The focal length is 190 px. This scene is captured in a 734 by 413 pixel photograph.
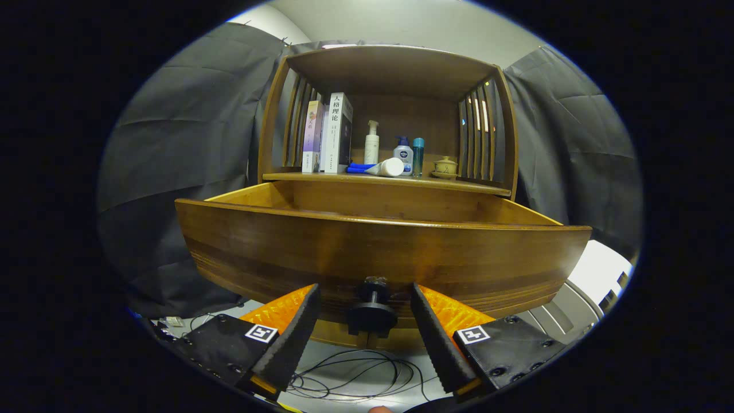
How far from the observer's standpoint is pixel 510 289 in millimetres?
147

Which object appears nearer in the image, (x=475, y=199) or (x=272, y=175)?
(x=272, y=175)

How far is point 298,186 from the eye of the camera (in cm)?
45.9

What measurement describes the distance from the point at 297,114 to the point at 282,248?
48.7cm

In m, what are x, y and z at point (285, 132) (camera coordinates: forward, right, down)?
(0.415, -0.227, -0.246)

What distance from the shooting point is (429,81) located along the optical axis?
1.430ft

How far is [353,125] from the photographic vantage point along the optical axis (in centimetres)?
62.9

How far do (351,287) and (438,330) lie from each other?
0.310 ft

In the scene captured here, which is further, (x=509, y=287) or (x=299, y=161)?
(x=299, y=161)

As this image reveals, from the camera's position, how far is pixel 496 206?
13.42 inches

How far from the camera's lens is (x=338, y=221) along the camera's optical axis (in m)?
0.136

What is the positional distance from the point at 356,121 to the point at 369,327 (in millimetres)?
712

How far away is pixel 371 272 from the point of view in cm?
14.7

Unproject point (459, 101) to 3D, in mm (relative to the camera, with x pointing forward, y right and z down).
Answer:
(540, 340, -501)

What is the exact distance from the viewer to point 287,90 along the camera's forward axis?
0.690 metres

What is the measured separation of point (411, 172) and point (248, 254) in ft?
1.670

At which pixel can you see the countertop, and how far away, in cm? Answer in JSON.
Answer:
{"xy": [385, 180], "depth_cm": 32.6}

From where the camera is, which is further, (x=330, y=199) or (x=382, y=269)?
(x=330, y=199)
